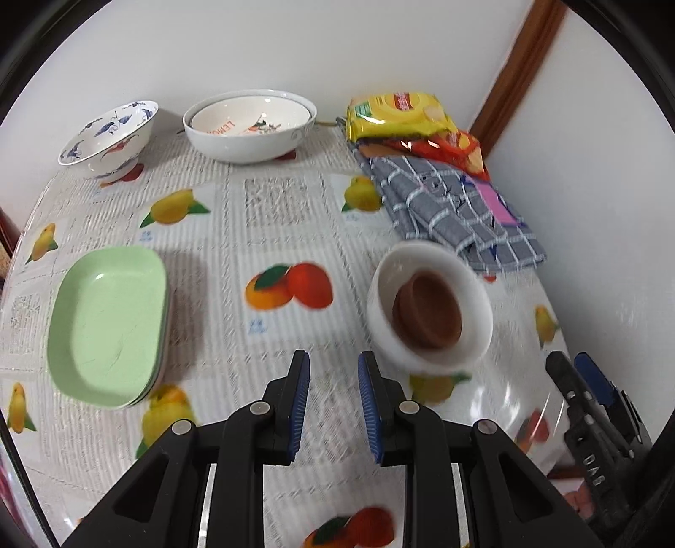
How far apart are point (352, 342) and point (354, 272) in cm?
7.7

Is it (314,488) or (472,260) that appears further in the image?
(472,260)

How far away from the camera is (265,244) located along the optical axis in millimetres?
265

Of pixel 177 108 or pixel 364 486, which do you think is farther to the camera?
pixel 177 108

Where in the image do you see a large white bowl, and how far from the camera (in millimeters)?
(249, 127), 353 millimeters

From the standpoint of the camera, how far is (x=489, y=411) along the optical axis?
226mm

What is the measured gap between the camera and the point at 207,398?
0.183 m

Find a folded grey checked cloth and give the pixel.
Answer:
[456,211]

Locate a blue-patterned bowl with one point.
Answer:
(110, 135)

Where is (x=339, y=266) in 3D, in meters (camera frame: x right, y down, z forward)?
(0.007, -0.028, 0.271)

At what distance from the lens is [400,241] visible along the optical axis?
12.09 inches

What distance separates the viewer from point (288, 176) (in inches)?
12.71

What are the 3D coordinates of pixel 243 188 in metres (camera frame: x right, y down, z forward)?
(-0.113, -0.132, 0.294)

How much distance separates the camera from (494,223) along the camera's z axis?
0.334 m

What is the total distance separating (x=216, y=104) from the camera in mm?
308

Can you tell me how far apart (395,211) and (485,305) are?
15.8 centimetres

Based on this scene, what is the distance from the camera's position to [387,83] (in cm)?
38.0

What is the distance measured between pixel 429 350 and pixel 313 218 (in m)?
0.194

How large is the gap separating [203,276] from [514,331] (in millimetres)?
381

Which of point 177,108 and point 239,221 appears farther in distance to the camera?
point 177,108
